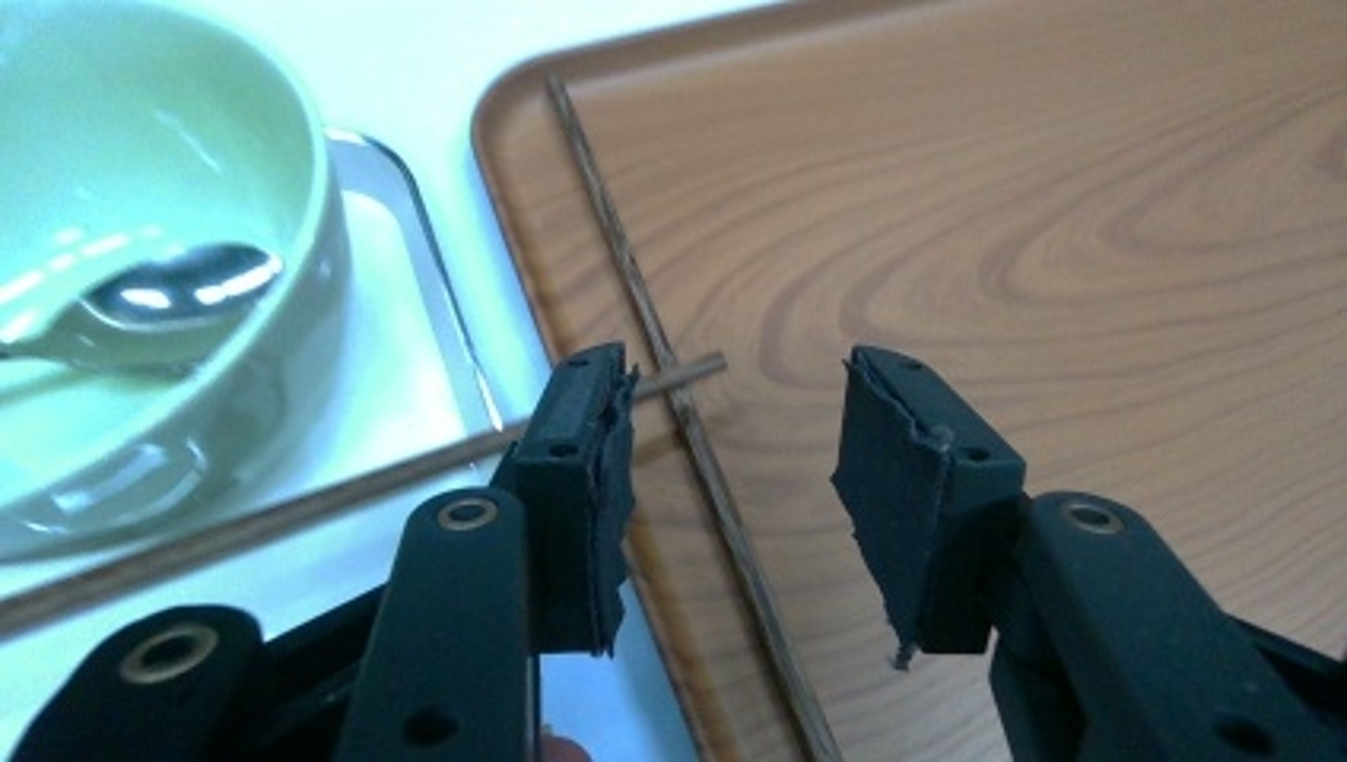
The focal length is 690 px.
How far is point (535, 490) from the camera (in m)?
0.078
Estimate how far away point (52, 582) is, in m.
0.149
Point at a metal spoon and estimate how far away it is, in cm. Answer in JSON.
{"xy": [147, 325], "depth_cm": 15.6}
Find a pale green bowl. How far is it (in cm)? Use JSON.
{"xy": [166, 147], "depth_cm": 16.3}
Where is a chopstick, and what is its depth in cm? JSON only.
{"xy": [792, 681], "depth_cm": 14.8}
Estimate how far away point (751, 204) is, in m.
0.205
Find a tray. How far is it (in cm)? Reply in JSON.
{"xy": [1011, 188], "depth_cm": 21.4}
